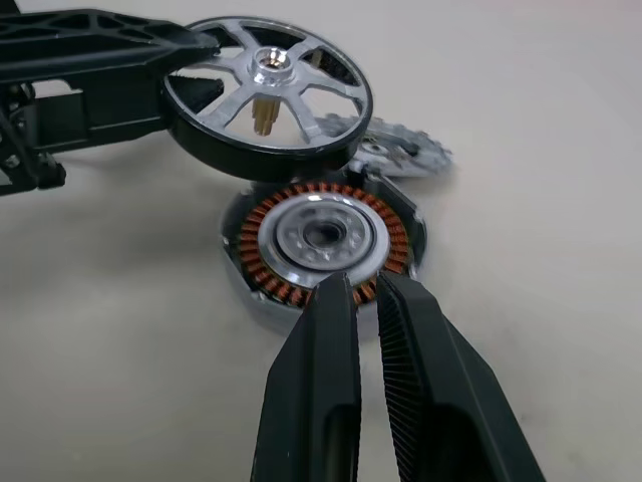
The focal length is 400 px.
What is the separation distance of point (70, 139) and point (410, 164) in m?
0.16

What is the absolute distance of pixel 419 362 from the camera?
6.4 centimetres

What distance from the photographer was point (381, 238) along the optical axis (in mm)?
182

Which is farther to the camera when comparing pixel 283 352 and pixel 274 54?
pixel 274 54

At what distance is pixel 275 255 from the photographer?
17.4 centimetres

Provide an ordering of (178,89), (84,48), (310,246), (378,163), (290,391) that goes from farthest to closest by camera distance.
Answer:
(378,163) → (310,246) → (178,89) → (84,48) → (290,391)

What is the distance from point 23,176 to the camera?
0.15 metres

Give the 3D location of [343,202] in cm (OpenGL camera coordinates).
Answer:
(1.3, 2.0, -19.8)

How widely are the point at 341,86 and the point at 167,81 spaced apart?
7.4 centimetres

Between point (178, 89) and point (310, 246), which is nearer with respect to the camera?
point (178, 89)

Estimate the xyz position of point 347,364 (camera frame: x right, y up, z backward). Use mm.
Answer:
(5, -20, -63)

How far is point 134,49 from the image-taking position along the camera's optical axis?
0.13 m

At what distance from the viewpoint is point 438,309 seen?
7.5cm

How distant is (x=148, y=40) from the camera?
5.34 inches

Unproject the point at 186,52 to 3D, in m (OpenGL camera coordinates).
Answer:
(-0.047, 0.068, -0.140)

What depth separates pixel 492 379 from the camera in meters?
0.07

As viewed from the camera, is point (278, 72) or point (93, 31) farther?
point (278, 72)

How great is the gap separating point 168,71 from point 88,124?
0.124 ft

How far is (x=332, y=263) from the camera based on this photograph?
17.2cm

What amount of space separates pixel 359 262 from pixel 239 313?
5.9 centimetres

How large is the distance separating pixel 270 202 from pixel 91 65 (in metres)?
0.09

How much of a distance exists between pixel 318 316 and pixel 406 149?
194 millimetres

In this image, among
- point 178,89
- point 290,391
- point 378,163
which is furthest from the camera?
point 378,163
